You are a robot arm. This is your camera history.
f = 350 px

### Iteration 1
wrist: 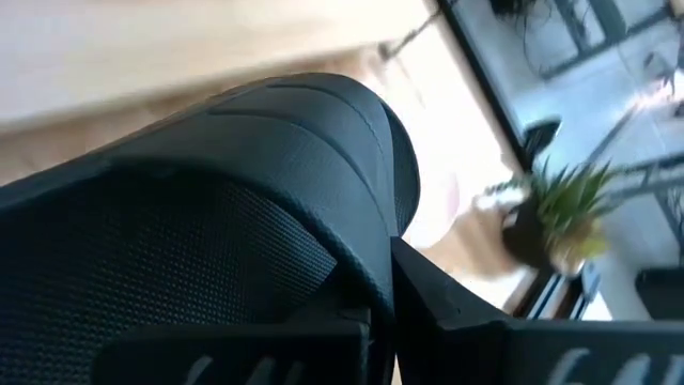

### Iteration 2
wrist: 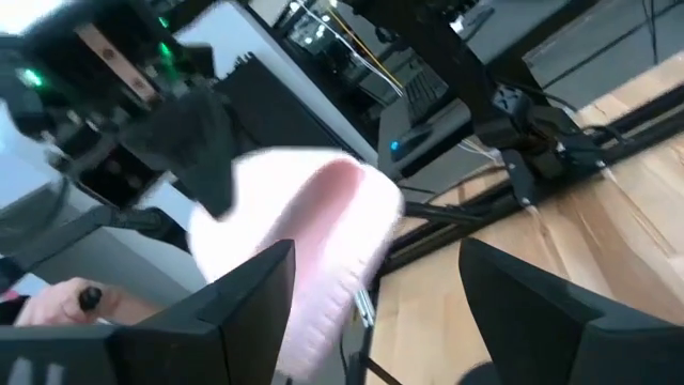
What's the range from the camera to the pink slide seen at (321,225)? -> 6.2 inches
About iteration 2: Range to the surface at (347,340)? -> 24.7 inches
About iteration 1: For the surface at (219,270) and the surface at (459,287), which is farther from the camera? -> The surface at (219,270)
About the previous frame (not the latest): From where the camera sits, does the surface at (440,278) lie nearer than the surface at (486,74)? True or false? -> True
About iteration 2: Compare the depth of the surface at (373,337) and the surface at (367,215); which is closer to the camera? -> The surface at (367,215)
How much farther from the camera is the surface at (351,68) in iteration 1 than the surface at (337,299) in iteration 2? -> 8.4 inches
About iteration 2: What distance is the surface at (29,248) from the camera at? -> 18.9 inches
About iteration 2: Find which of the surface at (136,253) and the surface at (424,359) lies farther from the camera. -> The surface at (136,253)
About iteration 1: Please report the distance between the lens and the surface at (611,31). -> 111.4 inches
